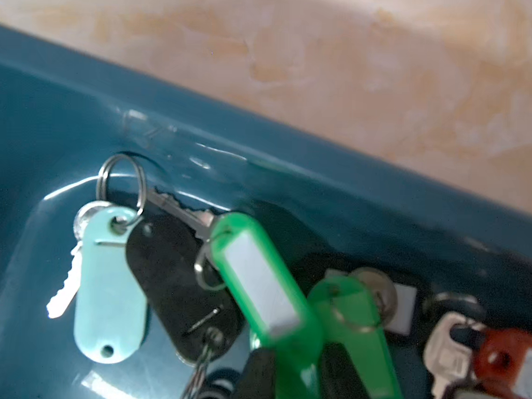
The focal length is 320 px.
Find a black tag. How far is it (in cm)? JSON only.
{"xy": [162, 245], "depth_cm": 10.4}
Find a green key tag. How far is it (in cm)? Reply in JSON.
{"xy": [340, 298], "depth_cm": 9.6}
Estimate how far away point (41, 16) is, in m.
0.121
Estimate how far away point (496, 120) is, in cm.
10.9
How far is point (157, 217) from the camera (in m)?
0.106
